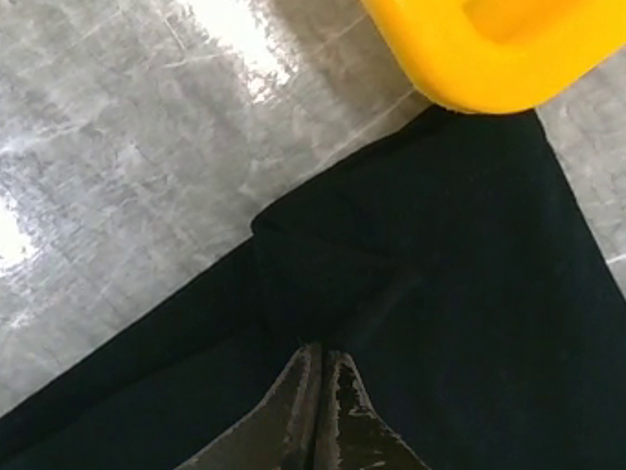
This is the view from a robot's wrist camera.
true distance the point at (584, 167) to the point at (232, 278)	10.2 centimeters
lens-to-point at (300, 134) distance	18.4 centimeters
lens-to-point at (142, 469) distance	19.2 centimeters
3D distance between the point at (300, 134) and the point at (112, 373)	7.8 centimeters
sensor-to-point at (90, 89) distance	17.4 centimeters
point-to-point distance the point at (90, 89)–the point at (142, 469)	9.9 centimeters
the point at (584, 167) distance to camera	19.9 centimeters
